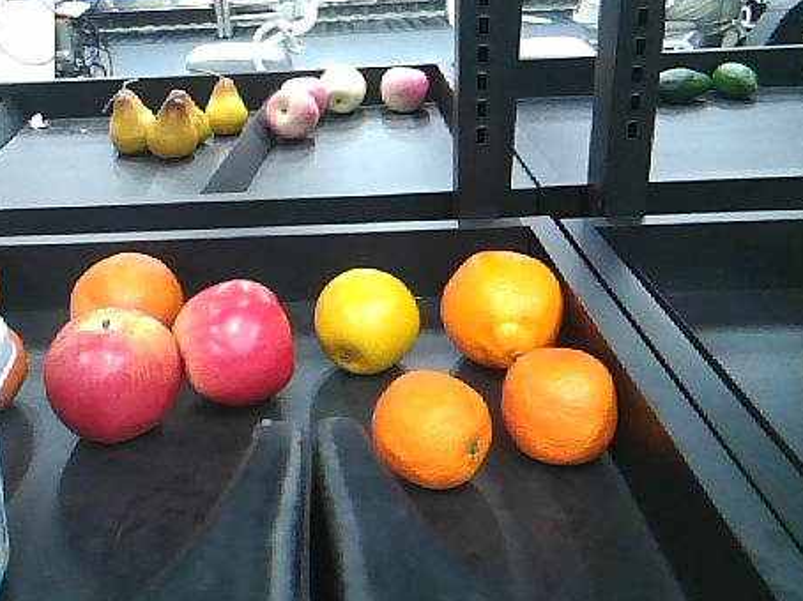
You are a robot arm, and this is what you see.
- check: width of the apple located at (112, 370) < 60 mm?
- no
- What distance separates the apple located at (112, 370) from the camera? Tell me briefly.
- About 595 mm from the camera.
